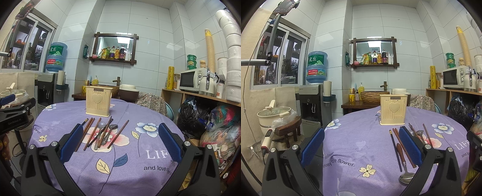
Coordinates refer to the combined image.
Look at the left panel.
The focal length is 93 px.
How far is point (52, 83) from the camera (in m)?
0.843
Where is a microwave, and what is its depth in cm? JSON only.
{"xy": [189, 80], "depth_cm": 83.4}
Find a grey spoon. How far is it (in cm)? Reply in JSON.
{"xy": [101, 124], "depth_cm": 37.0}
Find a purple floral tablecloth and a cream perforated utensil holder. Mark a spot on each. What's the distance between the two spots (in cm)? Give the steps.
Purple floral tablecloth: at (135, 158), depth ≈ 20.7 cm
Cream perforated utensil holder: at (98, 102), depth ≈ 48.1 cm
Offset across the image ≈ 20.6 cm
Depth offset = 48.1 - 20.7 = 27.4 cm
Total distance = √(offset across the image² + depth offset²) = √(20.6² + 27.4²) = 34.3 cm
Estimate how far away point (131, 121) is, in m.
0.467
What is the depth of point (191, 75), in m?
0.799
